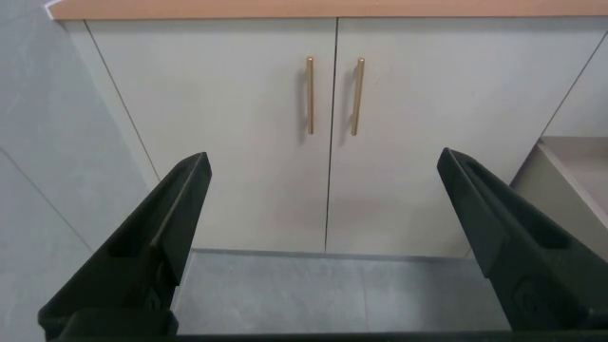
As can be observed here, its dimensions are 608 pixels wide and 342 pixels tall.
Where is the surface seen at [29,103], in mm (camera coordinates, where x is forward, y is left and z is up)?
(438, 389, 102)

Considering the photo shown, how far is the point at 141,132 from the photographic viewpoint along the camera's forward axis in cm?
62.8

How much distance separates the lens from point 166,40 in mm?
490

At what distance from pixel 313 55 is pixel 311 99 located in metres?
0.07

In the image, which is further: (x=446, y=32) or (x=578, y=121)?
(x=578, y=121)

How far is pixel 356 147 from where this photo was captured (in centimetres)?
62.3

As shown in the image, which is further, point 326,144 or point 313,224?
point 313,224

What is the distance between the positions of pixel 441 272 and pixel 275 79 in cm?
79.2

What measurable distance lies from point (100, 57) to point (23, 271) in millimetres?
350

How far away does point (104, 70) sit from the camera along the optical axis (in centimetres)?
53.7

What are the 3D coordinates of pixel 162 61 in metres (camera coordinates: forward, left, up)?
(0.516, 0.233, 0.190)

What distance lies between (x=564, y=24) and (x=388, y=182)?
390 mm

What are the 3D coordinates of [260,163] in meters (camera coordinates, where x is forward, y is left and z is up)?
(0.670, 0.089, 0.023)

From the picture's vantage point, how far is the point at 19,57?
423 mm

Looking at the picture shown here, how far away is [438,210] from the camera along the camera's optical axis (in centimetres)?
74.1

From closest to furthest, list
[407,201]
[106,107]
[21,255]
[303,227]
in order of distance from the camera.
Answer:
1. [21,255]
2. [106,107]
3. [407,201]
4. [303,227]

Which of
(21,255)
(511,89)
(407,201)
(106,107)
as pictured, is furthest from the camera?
(407,201)

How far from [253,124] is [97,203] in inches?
12.86

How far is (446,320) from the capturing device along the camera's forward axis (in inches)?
33.80

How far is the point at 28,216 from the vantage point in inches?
17.38

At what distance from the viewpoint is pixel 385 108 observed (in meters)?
0.55

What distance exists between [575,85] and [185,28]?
0.64 m

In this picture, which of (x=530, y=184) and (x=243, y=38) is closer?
(x=243, y=38)
